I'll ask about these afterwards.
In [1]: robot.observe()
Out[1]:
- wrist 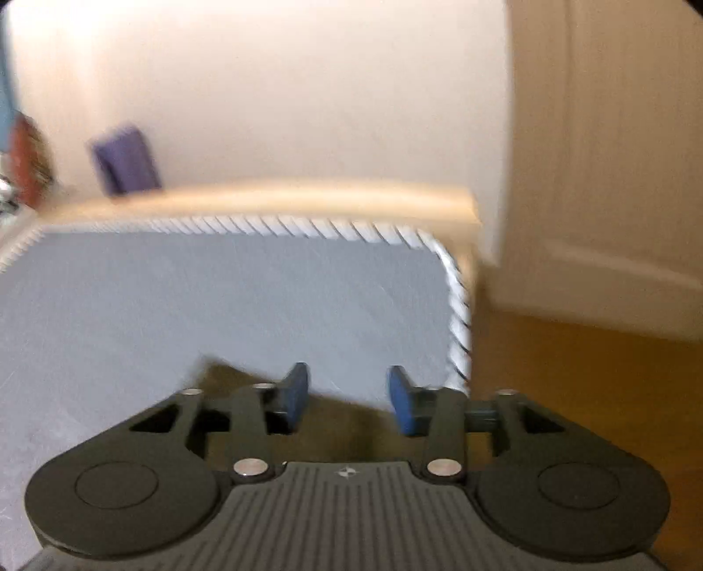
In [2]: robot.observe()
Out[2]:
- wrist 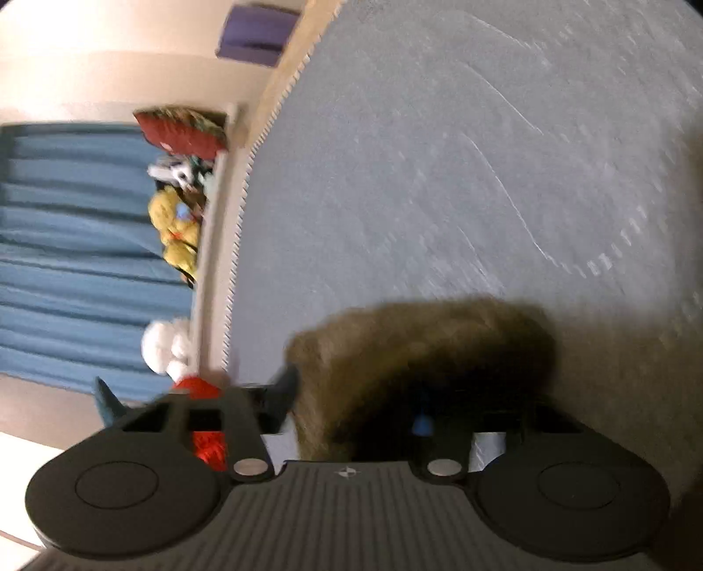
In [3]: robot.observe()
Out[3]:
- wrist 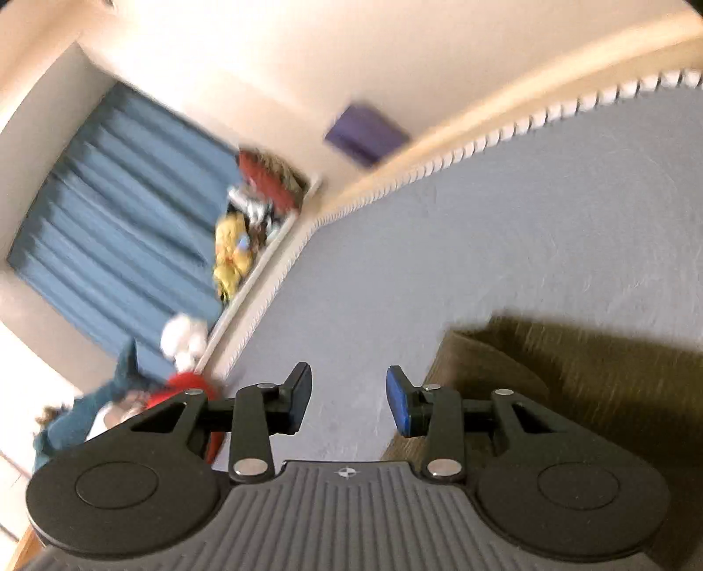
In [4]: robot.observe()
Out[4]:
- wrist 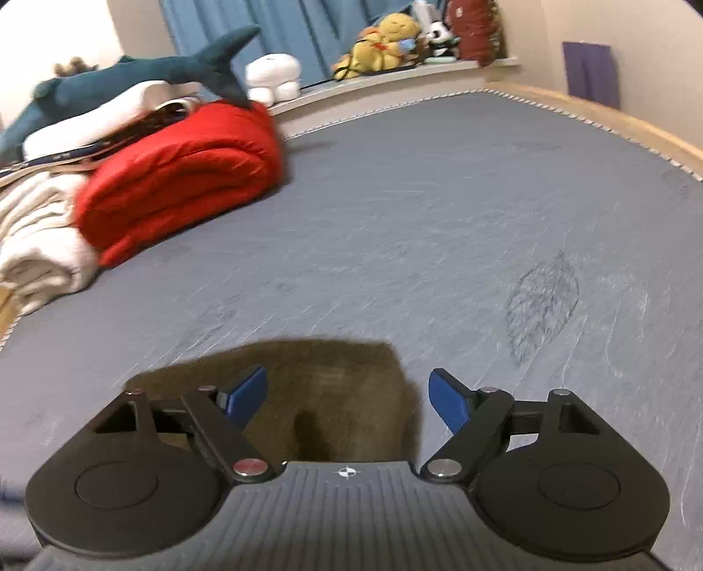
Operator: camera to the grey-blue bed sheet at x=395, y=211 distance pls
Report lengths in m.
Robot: 0.489
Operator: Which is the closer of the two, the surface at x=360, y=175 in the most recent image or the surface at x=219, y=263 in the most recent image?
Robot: surface at x=219, y=263 in the most recent image
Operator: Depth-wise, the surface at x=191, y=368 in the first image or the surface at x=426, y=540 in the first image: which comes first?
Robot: surface at x=426, y=540 in the first image
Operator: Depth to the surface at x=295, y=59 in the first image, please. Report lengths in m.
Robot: 0.721
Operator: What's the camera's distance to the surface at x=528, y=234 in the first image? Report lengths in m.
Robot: 0.769
